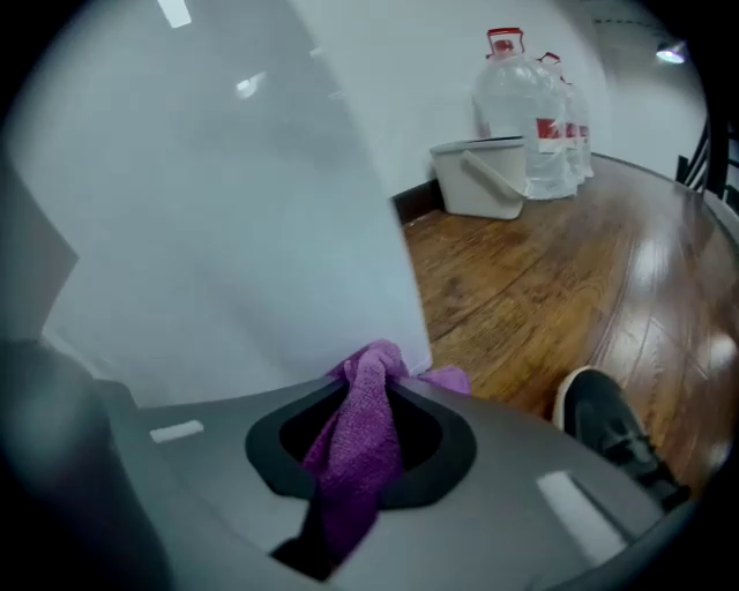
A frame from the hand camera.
In camera coordinates, the point at (523, 239) has a depth of 294 mm.
In this photo, of the point at (284, 395) and the point at (432, 307), the more distant one is the point at (432, 307).
With the point at (494, 364) set to zero depth, the point at (467, 257) sits at 145 mm.
Looking at the point at (448, 172) and the point at (318, 396), what sits nearer the lens is the point at (318, 396).
The point at (448, 172) and the point at (284, 395) are 524 mm apart.
